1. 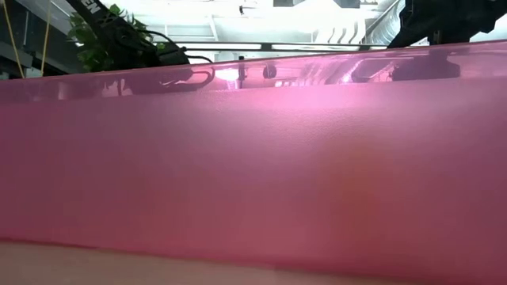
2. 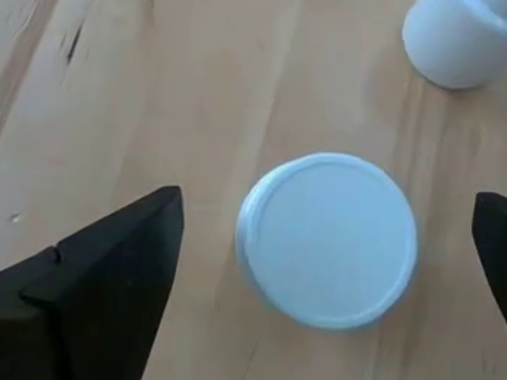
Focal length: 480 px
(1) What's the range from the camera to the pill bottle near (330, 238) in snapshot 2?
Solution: Approx. 96 mm.
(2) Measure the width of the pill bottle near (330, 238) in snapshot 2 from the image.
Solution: Approx. 34 mm.
